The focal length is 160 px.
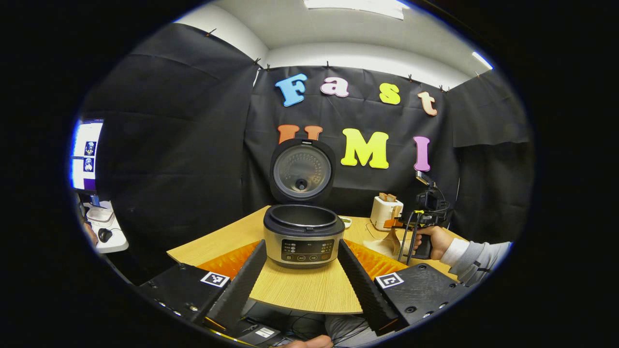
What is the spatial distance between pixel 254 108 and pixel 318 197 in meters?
0.990

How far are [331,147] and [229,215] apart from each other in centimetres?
92.3

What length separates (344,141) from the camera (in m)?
1.051

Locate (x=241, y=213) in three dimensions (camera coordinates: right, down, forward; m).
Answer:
(-0.510, 0.341, 1.074)

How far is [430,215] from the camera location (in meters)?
0.255

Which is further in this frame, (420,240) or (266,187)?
(266,187)

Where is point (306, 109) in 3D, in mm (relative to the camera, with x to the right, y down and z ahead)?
(-8, -569, 1085)

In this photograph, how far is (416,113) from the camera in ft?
3.043

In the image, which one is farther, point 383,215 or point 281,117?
point 281,117

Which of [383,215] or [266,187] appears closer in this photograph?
[383,215]

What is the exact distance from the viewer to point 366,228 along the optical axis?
721mm

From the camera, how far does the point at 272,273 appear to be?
331mm

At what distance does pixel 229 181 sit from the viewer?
971 millimetres

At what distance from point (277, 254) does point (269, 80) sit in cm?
141.4

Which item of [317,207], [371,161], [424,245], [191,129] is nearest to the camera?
[424,245]

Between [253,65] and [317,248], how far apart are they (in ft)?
4.935

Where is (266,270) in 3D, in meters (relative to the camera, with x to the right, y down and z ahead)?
(-0.114, 0.303, 0.339)

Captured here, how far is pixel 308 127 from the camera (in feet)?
3.537

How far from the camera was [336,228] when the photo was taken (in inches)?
14.84

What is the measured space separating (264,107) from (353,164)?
84.2cm

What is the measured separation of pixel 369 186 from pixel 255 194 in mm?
826

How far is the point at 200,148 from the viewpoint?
0.750 m

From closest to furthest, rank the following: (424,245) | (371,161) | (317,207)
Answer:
(424,245), (317,207), (371,161)
